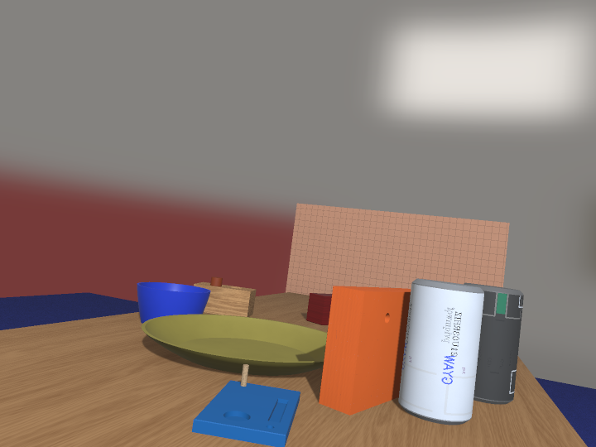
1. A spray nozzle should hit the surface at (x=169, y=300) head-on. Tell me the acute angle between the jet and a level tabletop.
~11 deg.
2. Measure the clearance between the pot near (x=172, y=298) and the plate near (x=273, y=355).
~1.2 centimeters.
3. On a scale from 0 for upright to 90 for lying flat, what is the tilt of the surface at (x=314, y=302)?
~0 deg.
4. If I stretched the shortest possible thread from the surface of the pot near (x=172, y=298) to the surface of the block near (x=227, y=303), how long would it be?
~9.9 centimeters.
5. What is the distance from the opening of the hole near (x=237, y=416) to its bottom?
~0.4 centimeters.
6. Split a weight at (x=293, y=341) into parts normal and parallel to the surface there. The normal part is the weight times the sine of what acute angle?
~63 deg.
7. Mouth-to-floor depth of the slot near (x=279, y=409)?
~0.3 centimeters.
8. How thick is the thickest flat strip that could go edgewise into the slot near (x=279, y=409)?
~0.9 centimeters.
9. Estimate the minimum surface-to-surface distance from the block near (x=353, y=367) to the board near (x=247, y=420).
~1.8 centimeters.
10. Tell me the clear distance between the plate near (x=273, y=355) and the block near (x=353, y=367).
~2.6 centimeters.
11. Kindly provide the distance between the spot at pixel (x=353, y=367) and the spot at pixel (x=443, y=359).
~8.0 centimeters.
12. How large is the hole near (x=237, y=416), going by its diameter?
~2.0 centimeters.
